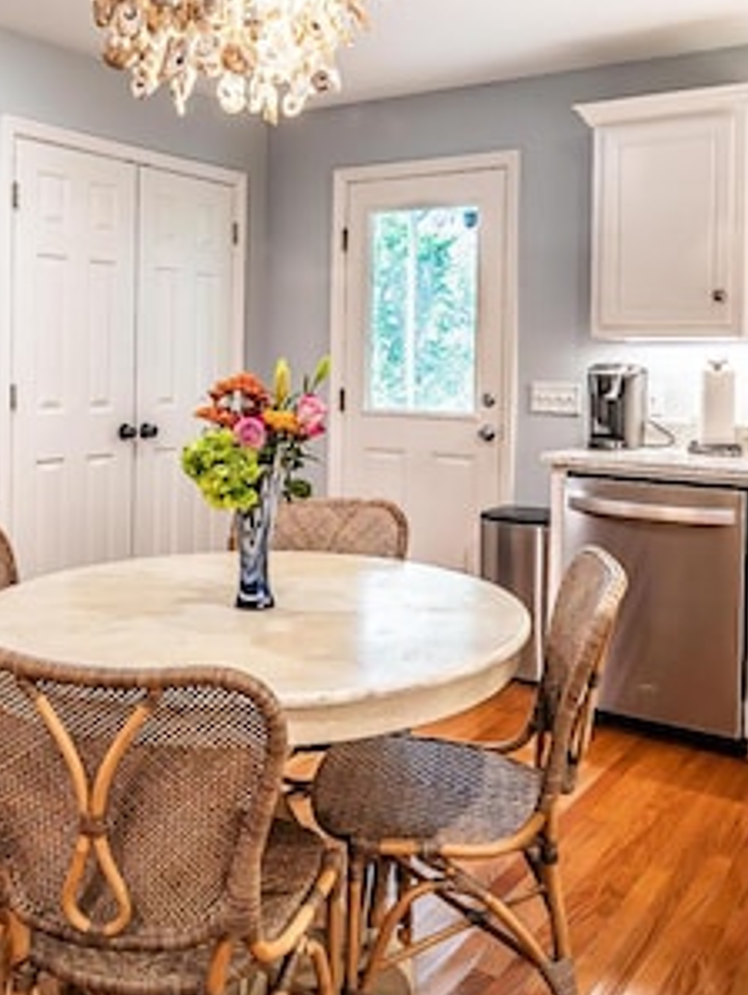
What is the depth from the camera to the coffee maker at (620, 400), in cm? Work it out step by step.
Edges: (617, 362), (617, 448)
True size across the line of sight ≈ 32.2 cm
Apparent size = 448 - 362 = 86 px
Focal length ≈ 1000 px
Depth = focal length * true size / apparent size = 1000 * 32.2 / 86 = 374.4 cm
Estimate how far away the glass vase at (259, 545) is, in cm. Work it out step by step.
Edges: (265, 481), (261, 611)
True size across the line of sight ≈ 25.4 cm
Apparent size = sqrt((265 - 261)^2 + (611 - 481)^2) = 130 px
Depth = focal length * true size / apparent size = 1000 * 25.4 / 130 = 195.4 cm
